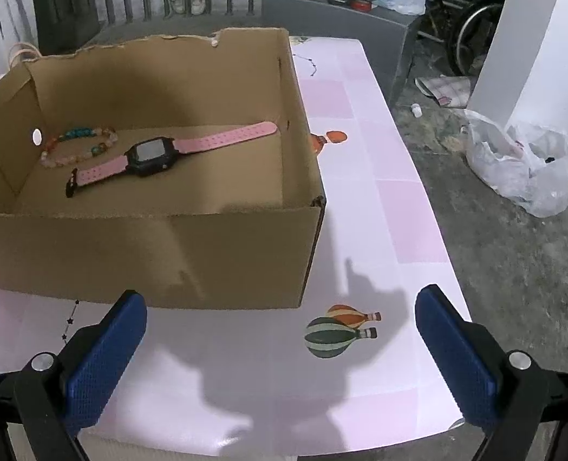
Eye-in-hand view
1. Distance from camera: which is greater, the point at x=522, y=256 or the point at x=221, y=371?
The point at x=522, y=256
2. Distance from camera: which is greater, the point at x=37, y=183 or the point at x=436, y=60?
The point at x=436, y=60
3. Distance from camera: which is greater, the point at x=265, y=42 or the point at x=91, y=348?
The point at x=265, y=42
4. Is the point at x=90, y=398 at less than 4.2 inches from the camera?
Yep
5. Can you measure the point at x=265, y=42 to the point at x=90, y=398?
12.5 inches
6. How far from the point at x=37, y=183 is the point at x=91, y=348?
13.3 inches
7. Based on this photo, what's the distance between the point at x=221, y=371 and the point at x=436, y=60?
72.0 inches
